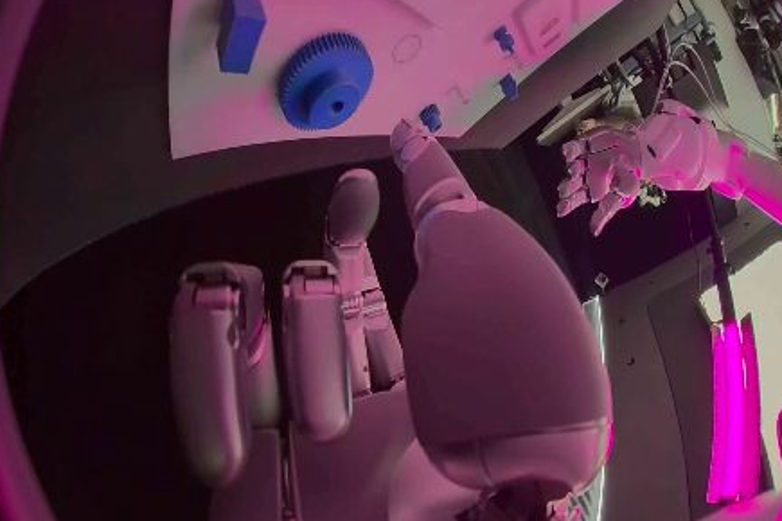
Let's figure out how wide the gear is. (in millimeters) Just the number. 57
Checking: how far is the blue block from my camera right now, in millimeters? Just the number. 56
Find the real distance, not the image one, between the blue block and the gear. (in millimeters) Just the number. 63
